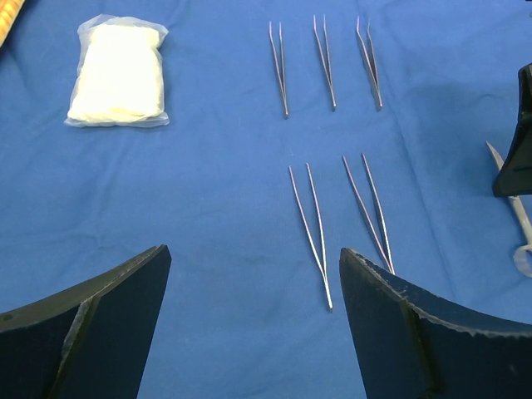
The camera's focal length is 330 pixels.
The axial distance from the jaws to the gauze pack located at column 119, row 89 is 7.6 in.
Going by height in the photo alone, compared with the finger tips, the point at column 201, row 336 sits lower.
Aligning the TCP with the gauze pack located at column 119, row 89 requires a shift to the left.
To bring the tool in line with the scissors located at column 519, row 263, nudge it right.
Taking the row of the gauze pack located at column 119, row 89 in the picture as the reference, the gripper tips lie below it.
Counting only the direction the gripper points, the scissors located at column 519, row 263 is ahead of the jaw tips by 2.7 in.
